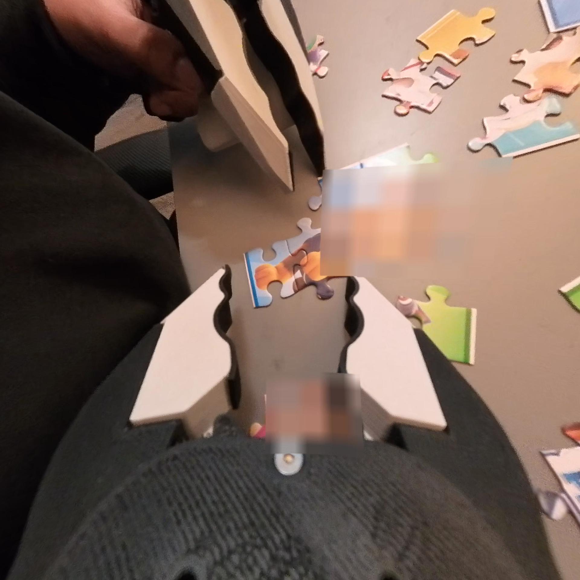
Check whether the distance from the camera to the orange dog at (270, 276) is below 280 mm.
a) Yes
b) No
a
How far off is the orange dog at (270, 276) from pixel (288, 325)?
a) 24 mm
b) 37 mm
b
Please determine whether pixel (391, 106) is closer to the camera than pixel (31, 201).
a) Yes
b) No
b
